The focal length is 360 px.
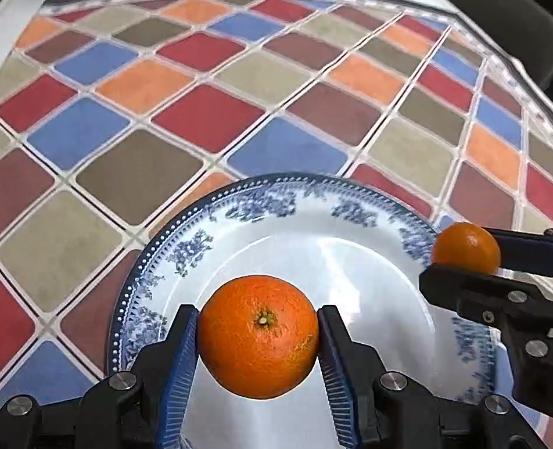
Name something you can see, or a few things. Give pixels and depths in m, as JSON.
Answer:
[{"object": "plate", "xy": [204, 245], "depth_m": 0.197}]

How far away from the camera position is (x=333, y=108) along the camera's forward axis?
0.295 metres

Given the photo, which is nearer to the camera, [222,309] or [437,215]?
[222,309]

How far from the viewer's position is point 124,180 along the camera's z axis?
8.83 inches

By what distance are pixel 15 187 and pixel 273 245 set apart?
189 mm

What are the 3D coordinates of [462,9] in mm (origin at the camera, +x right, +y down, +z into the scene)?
(404, -458, 588)

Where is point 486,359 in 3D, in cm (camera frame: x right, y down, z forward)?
(12.7, 8.0, 17.8)

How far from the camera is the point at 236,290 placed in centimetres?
10.5

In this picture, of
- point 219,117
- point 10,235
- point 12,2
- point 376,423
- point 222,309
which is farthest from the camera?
point 12,2

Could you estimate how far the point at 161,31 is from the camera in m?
0.336

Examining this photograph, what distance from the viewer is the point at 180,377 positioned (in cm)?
8.4

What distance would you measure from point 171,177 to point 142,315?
100 mm

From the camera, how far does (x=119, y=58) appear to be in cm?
30.0

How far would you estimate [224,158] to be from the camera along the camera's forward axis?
0.246 meters

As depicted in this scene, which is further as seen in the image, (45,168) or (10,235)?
(45,168)

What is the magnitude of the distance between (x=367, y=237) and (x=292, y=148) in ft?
0.290

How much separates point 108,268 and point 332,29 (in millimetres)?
367

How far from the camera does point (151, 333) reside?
0.165 meters
